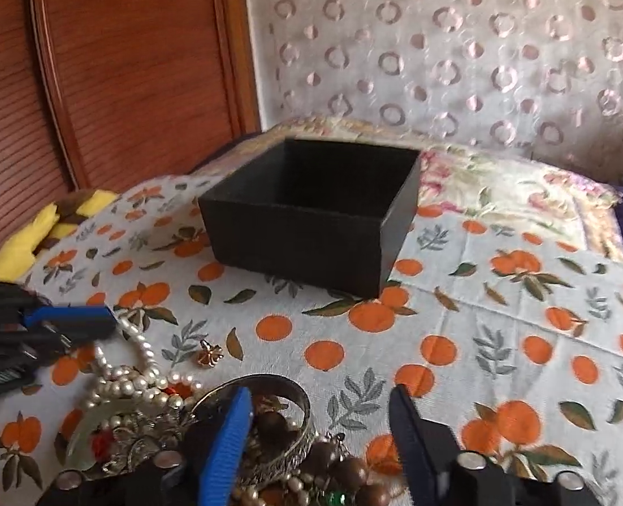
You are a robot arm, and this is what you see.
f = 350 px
depth of the tiny gold charm near (208,353): 18.2cm
depth at pixel (438,360): 17.0cm
farther from viewpoint pixel (363,82) vs pixel (384,140): Pixel (363,82)
